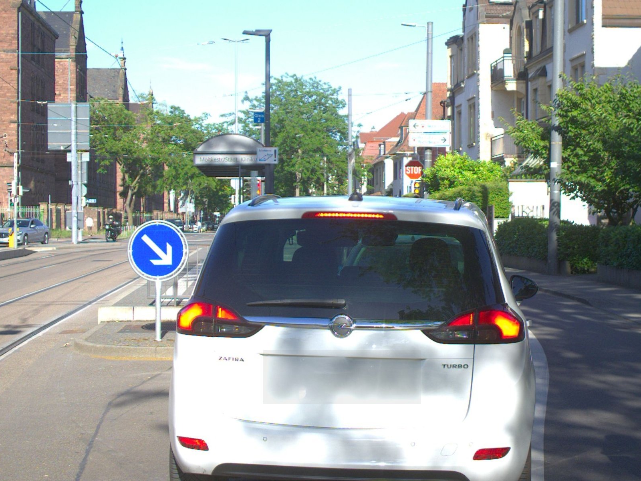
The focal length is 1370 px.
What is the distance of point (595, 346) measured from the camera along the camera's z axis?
1678 centimetres

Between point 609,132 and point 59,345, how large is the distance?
20.8 m

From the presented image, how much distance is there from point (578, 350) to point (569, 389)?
146 inches

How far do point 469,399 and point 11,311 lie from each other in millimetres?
16523

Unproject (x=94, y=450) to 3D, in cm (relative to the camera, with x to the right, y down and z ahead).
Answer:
(-148, 137, 899)

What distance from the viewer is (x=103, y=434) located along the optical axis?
962 centimetres

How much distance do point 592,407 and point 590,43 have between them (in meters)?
42.2

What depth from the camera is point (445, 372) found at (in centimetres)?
626

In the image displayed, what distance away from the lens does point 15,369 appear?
44.7 feet

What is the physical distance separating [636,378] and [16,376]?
6.03 metres

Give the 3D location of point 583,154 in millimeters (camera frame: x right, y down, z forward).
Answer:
(6687, -2154, 34826)

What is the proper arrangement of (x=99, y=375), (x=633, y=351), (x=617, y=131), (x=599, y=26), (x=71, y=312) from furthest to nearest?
(x=599, y=26)
(x=617, y=131)
(x=71, y=312)
(x=633, y=351)
(x=99, y=375)

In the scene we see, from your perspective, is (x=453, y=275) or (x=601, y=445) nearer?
(x=453, y=275)

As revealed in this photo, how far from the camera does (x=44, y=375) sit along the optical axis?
1304 centimetres

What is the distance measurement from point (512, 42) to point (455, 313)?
61.9 metres

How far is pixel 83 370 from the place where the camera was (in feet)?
44.1

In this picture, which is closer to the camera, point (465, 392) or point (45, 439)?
point (465, 392)

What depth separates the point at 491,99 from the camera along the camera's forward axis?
2642 inches

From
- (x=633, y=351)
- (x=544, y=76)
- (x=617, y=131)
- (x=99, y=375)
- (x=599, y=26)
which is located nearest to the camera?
(x=99, y=375)

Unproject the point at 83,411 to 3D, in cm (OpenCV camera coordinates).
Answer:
(-184, 132, 1069)

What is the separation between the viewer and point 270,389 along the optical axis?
249 inches

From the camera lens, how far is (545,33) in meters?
62.4

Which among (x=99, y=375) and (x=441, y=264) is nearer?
(x=441, y=264)
